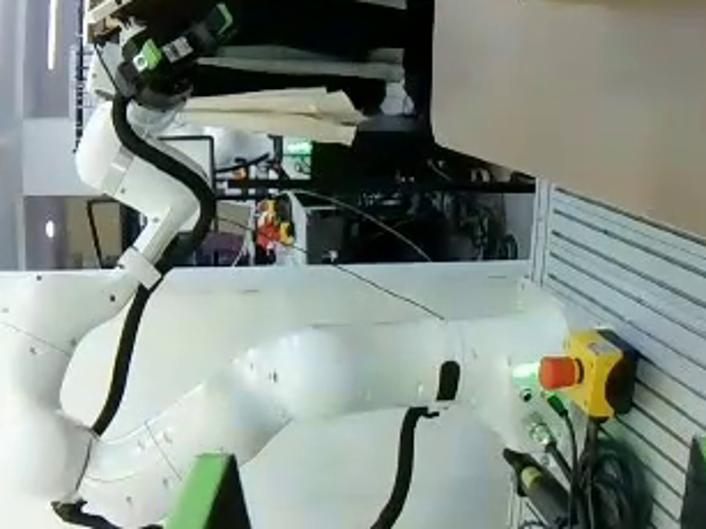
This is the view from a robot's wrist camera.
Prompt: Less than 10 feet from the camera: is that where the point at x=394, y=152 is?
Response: yes

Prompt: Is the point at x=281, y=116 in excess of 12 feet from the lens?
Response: no

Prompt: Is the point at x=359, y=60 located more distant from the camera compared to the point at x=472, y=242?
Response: no

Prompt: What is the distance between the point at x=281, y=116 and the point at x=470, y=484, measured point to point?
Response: 3.5 feet

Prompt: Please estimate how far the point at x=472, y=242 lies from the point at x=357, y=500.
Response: 5.6 feet

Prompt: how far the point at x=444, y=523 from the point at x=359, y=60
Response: 4.0 feet

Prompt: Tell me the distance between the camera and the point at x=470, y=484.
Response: 6.9 feet

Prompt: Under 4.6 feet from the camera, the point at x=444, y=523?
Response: no

